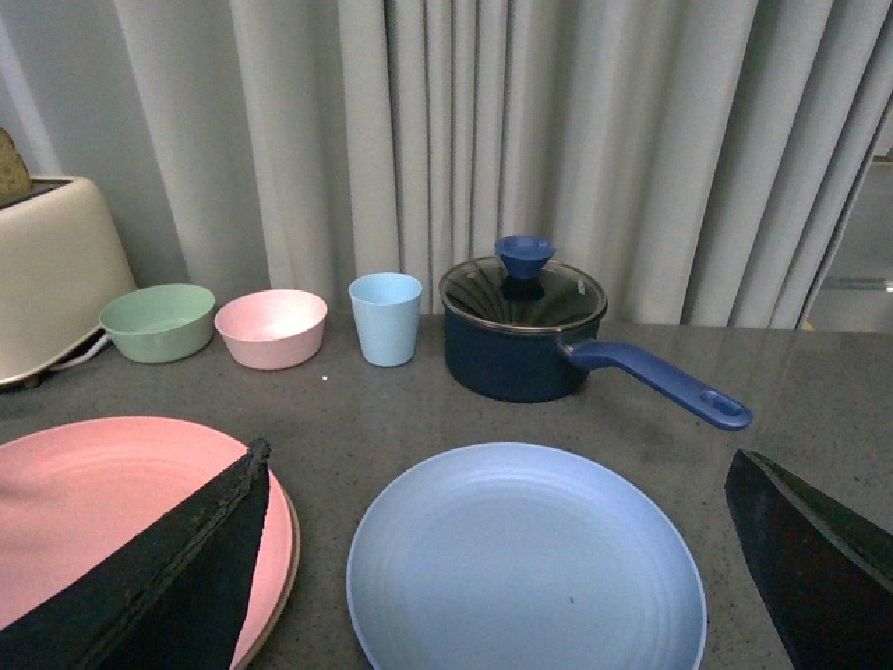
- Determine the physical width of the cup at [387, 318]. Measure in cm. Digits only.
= 6.7
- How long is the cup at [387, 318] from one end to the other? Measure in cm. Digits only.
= 10.9
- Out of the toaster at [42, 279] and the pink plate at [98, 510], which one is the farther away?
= toaster
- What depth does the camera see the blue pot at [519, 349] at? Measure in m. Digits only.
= 0.511
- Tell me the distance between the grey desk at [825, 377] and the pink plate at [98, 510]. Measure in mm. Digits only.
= 710
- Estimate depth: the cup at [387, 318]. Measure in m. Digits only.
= 0.570
